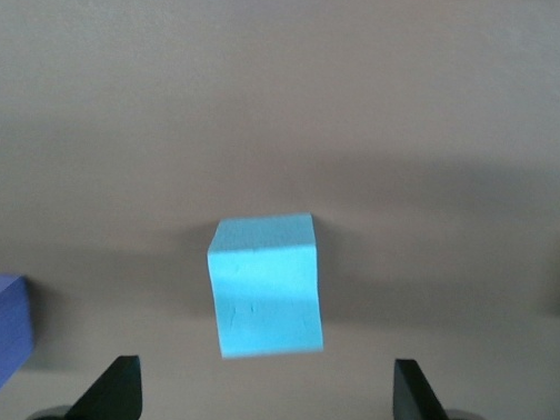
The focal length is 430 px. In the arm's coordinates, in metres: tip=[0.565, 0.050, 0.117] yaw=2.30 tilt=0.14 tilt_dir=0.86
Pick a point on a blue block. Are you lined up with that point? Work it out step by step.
Blue block: at (260, 257)
Where the gripper would land: (275, 292)
Gap right in the picture: about -0.007 m
Gap up in the picture: about 0.021 m
Picture right, in the arm's axes = (cos(yaw), sin(yaw)) = (cos(2.30), sin(2.30)) = (-0.666, 0.746)
Picture up, in the arm's axes = (-sin(yaw), cos(yaw)) = (-0.746, -0.666)
Move = gap right * picture right + gap up * picture up = -0.007 * (-0.666, 0.746) + 0.021 * (-0.746, -0.666) = (-0.011, -0.019) m
Goal = tip + move = (0.565, 0.050) + (-0.011, -0.019) = (0.554, 0.031) m
Distance to move = sqrt((-0.011)^2 + (-0.019)^2) = 0.022 m
Lined up (within 0.02 m)? 0.022 >= 0.02, so no
